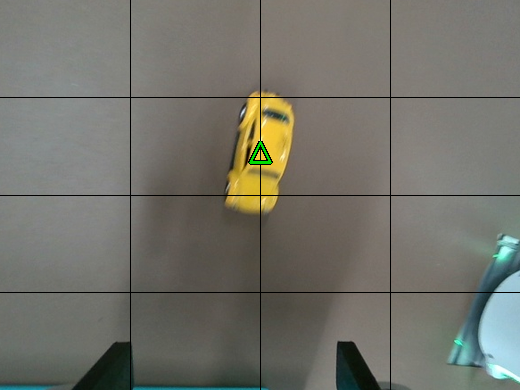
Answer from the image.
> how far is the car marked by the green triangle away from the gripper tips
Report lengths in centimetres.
16.9 centimetres
